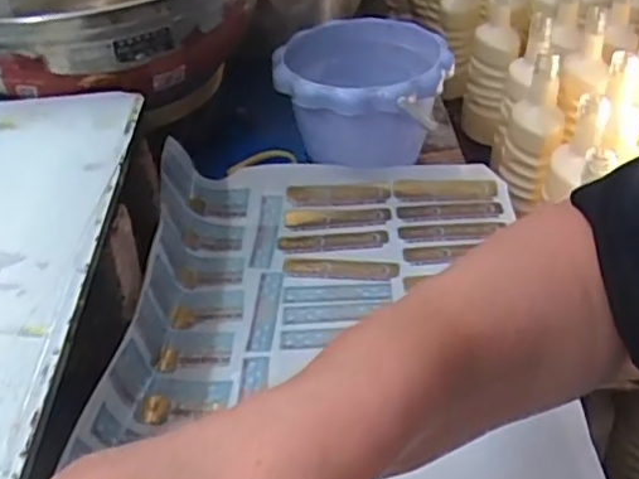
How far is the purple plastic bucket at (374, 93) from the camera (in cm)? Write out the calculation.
Edges: (271, 73), (453, 73)
True span ≈ 17.0 cm
Span in the image = 453 - 271 = 182 px
Focal length ≈ 730 px
Distance from the camera = focal length · true span / span in the image = 730 · 17.0 / 182 = 68.2 cm
